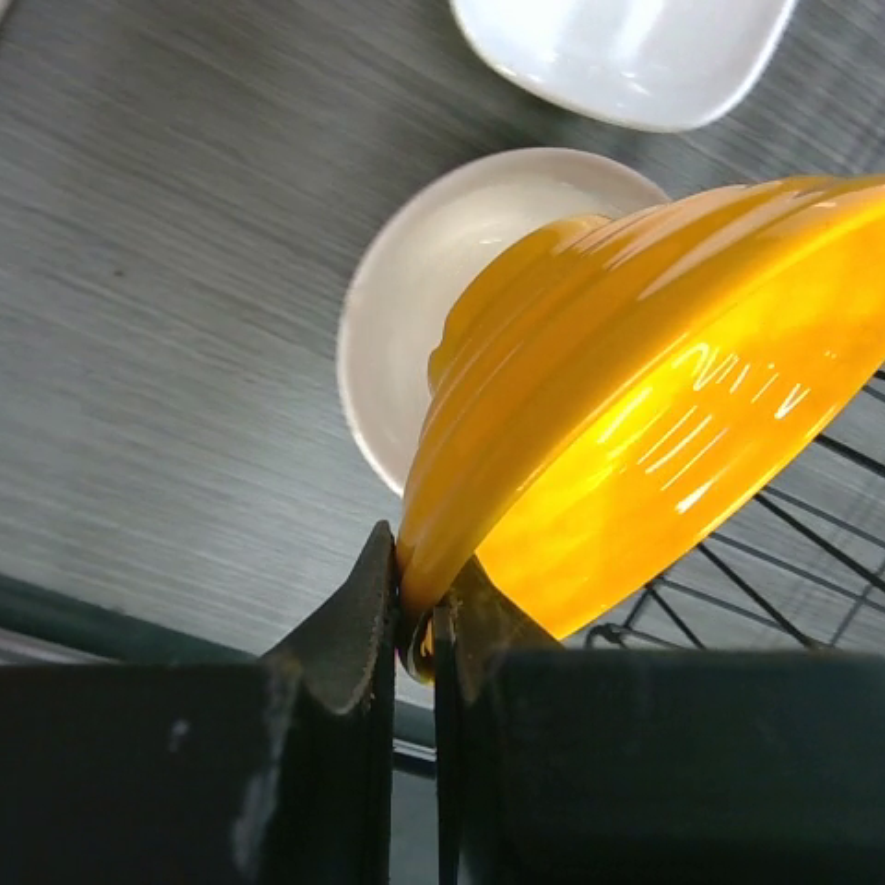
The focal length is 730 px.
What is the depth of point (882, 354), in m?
0.161
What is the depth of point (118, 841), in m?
0.029
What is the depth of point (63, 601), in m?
0.290
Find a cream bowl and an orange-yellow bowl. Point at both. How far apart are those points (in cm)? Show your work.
Cream bowl: pixel (436, 259), depth ≈ 21.7 cm
Orange-yellow bowl: pixel (675, 388), depth ≈ 17.8 cm
Offset in the image plane ≈ 7.2 cm
Depth offset = 21.7 − 17.8 = 3.9 cm
Straight-line distance = √(offset in the image plane² + depth offset²) = √(7.2² + 3.9²) = 8.2 cm
